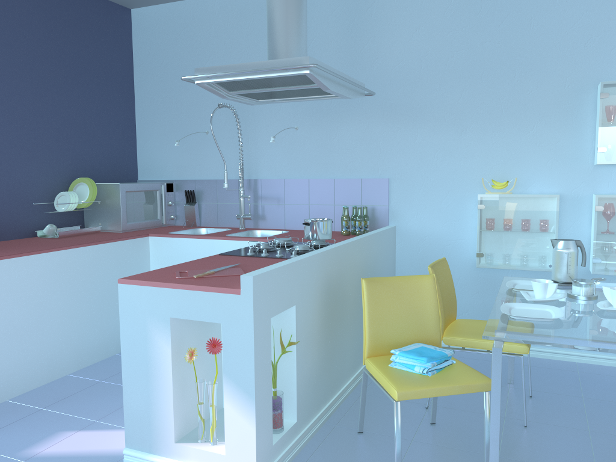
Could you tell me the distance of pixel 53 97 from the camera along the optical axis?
144 inches

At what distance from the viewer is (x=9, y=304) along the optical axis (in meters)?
2.75

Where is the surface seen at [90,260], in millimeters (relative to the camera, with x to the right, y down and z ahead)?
(-1322, 177, 3242)

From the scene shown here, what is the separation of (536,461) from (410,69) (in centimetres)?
241

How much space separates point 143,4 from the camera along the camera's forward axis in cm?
421

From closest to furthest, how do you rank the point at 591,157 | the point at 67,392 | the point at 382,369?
the point at 382,369
the point at 67,392
the point at 591,157

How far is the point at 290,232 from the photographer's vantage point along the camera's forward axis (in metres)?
3.73

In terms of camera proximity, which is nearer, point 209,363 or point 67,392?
point 209,363

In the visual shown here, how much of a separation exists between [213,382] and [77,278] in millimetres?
1564

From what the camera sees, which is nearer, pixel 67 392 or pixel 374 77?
pixel 67 392

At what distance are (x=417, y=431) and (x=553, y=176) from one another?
1.77 meters

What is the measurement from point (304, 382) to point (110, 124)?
9.33 feet

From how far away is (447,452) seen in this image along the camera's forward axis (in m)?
2.21

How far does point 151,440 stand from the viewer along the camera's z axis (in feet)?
6.83

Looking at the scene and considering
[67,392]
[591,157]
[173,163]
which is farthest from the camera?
[173,163]

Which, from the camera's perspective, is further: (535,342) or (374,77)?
(374,77)

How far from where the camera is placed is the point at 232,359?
74.6 inches

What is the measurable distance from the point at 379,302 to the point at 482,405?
2.84 ft

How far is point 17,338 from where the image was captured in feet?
9.20

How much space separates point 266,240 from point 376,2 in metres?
1.74

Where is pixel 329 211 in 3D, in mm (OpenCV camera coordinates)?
(152, -139, 3791)

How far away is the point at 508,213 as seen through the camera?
10.4 ft

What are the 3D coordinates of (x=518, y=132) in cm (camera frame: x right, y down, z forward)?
(129, -60, 326)
